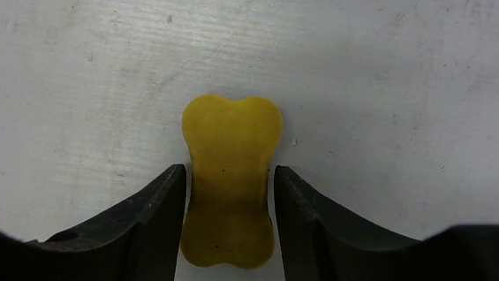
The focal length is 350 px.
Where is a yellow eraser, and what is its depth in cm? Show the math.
Pixel: (230, 135)
Edge pixels: (224, 261), (233, 101)
Size in the image = √((233 - 224)² + (261 - 101)²) = 160 px
Actual size ≈ 6.7 cm
Depth = focal length × actual size / size in the image = 350 × 6.7 / 160 = 14.7 cm
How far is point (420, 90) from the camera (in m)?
0.152
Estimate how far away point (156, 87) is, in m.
0.157
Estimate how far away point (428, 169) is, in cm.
15.6
